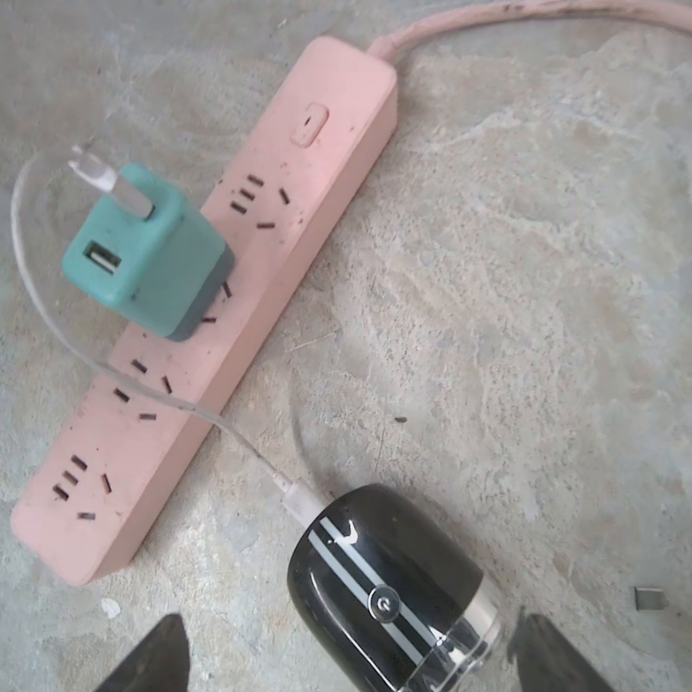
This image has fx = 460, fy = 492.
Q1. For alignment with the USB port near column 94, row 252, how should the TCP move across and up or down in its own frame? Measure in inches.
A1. It's 3 in left and 2 in up in the gripper's frame.

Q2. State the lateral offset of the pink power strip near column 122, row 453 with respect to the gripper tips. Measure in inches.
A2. I'd say 4 in left.

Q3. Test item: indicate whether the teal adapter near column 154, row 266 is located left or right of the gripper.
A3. My answer: left.

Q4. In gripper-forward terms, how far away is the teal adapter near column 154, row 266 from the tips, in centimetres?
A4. Approx. 8 cm.

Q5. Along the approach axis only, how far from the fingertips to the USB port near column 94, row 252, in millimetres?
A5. 82 mm or so.

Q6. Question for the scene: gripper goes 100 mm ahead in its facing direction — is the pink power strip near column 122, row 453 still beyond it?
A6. no

